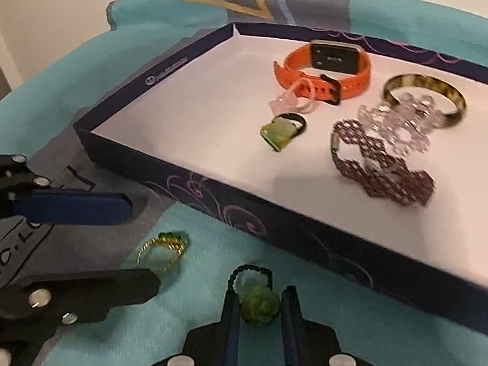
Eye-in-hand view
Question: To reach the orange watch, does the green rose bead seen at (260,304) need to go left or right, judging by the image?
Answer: Right.

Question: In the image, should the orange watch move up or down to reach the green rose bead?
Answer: Down.

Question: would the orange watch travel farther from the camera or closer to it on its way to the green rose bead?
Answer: Closer.

